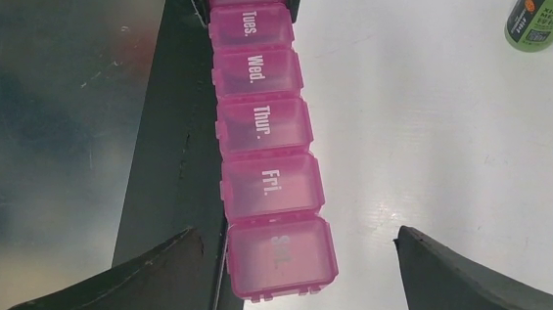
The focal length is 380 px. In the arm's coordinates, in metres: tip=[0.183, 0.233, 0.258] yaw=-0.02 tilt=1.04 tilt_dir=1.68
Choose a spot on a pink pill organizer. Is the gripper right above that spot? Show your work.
Pink pill organizer: pixel (280, 248)
Spot straight below the gripper: (299, 237)
Offset right in the picture ≈ -0.005 m
Offset up in the picture ≈ -0.004 m
Picture right, in the arm's axes = (cos(yaw), sin(yaw)) = (cos(-0.02), sin(-0.02)) = (1.000, -0.020)
Picture up, in the arm's axes = (-sin(yaw), cos(yaw)) = (0.020, 1.000)
Move = offset right × picture right + offset up × picture up = -0.005 × (1.000, -0.020) + (-0.004) × (0.020, 1.000) = (-0.005, -0.004) m
Goal = tip + move = (0.183, 0.233) + (-0.005, -0.004) = (0.178, 0.229) m
Distance to move = √((-0.005)² + (-0.004)²) = 0.006 m
Lined up (within 0.02 m)? 0.006 < 0.02, so yes
